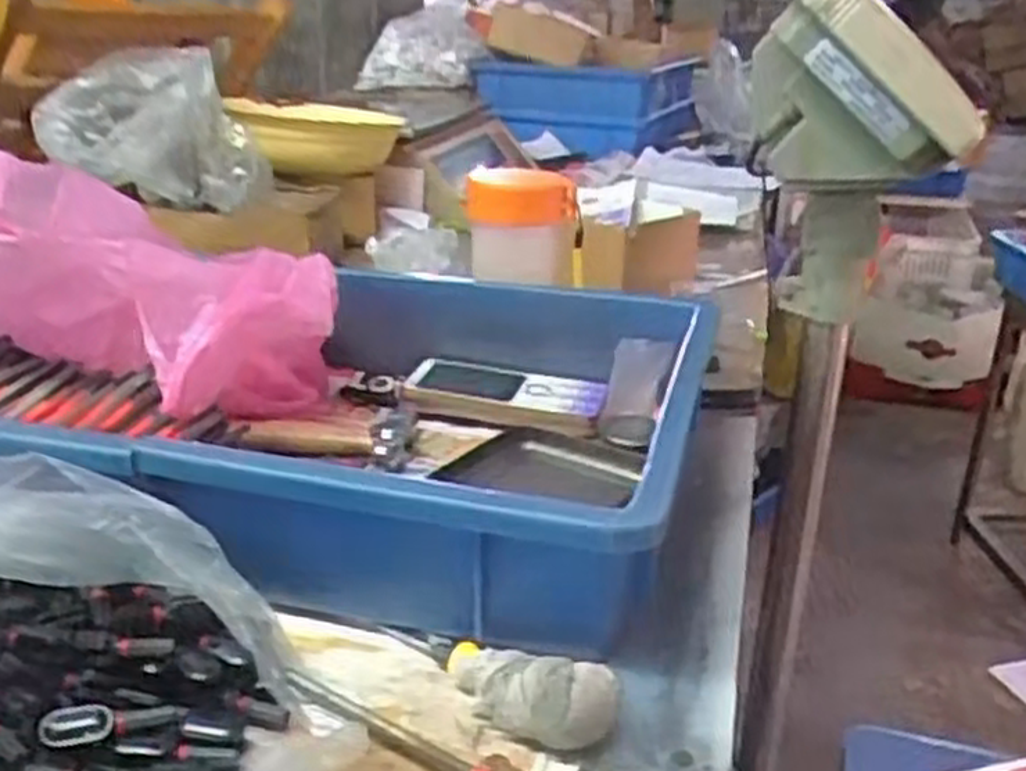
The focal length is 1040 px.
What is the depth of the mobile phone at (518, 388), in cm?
64.0
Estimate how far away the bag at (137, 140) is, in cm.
87.0
